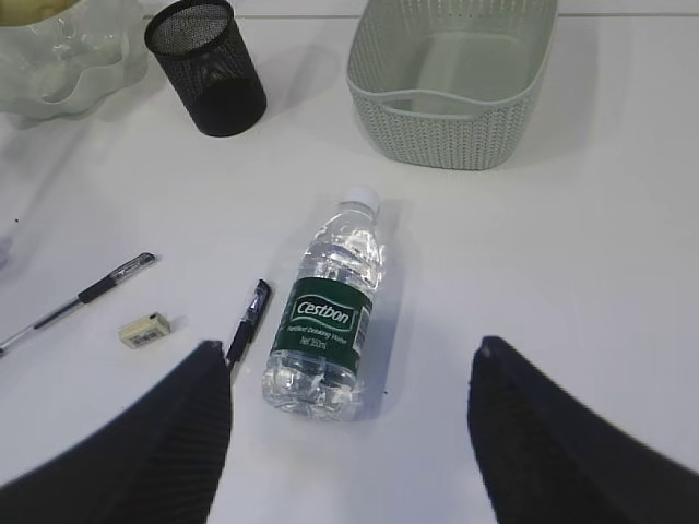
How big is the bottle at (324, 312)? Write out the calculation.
Physical size: about 16.6 cm
Edges: (305, 414), (348, 192)
Size in pixels = sqrt((348 - 305)^2 + (414 - 192)^2) = 226 px
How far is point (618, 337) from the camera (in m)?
0.363
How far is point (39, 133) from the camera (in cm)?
60.1
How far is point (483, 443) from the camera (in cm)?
10.7
